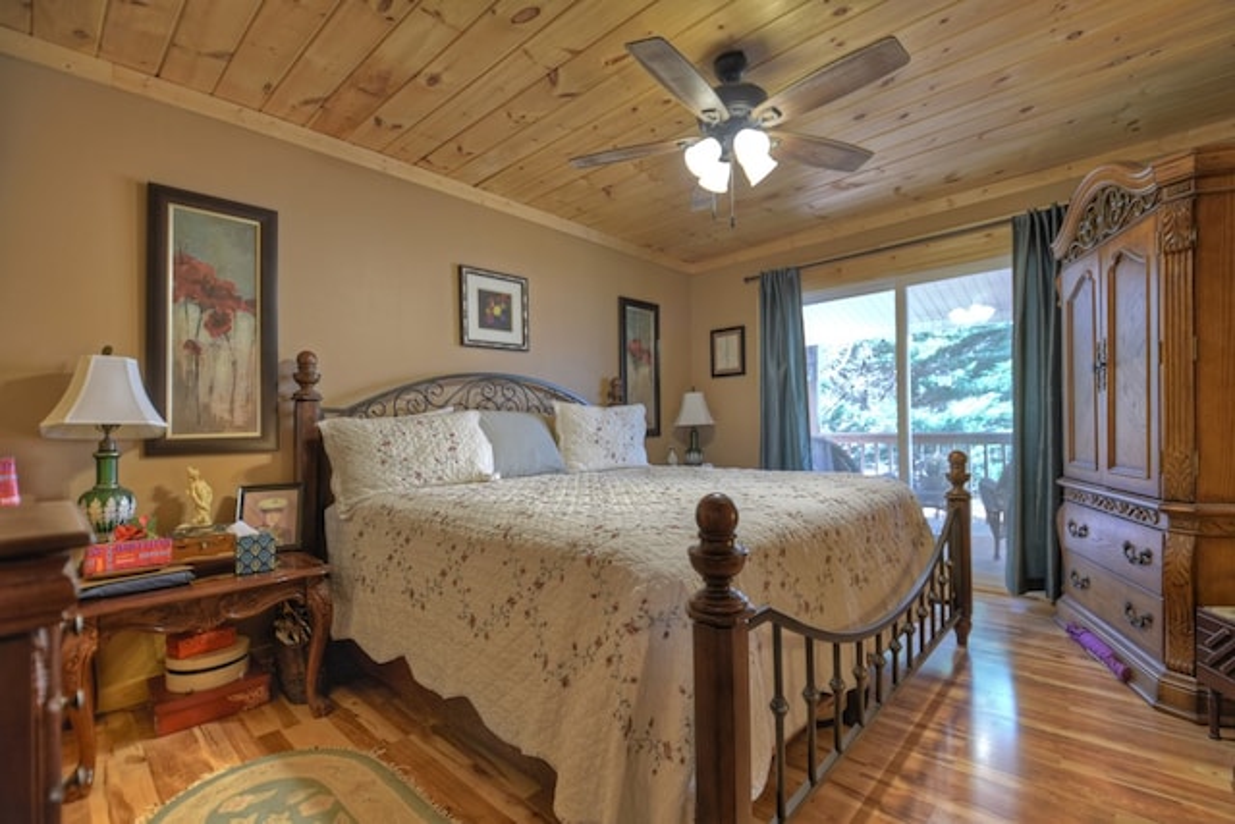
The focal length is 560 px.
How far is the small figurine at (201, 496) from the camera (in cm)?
219.1
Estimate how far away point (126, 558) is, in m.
1.798
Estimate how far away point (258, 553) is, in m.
2.004
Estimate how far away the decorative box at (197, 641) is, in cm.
210.5
